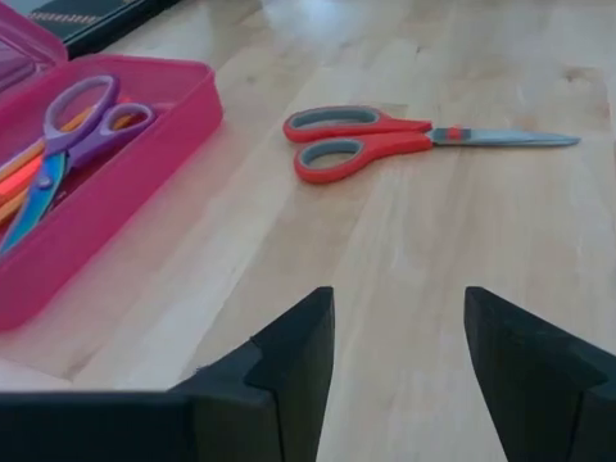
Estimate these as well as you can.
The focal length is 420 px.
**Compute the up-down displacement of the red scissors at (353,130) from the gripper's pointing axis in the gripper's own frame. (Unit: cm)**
up 2.6 centimeters

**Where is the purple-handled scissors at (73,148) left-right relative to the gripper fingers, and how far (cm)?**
left 21.1 centimeters

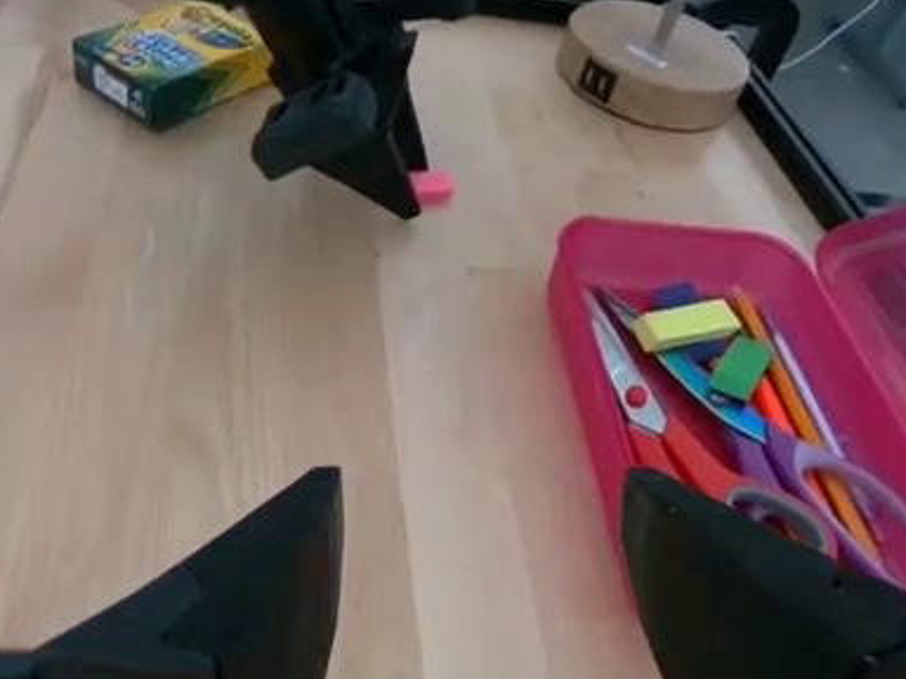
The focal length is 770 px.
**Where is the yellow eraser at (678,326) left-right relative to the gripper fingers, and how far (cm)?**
right 12.3 centimeters

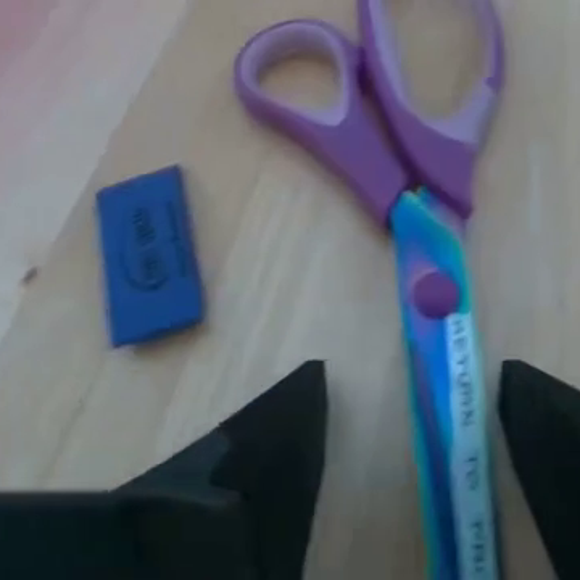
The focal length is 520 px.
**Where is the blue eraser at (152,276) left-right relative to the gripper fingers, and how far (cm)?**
left 6.1 centimeters

